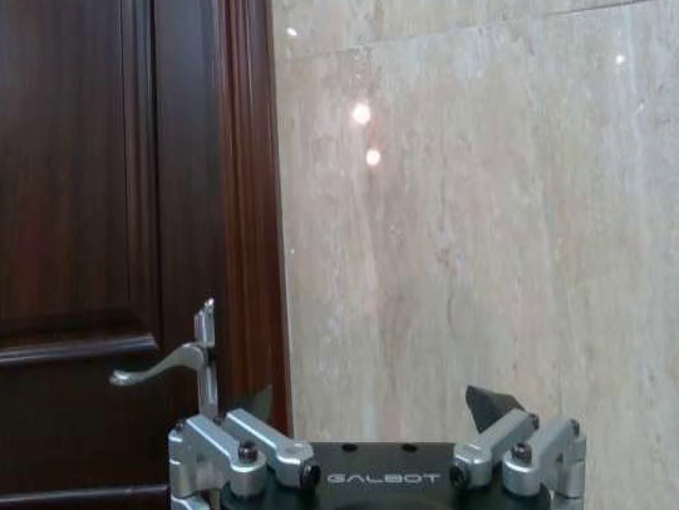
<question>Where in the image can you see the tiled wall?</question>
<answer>[508, 195]</answer>
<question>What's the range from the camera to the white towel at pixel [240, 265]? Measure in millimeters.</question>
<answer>no white towel in this image</answer>
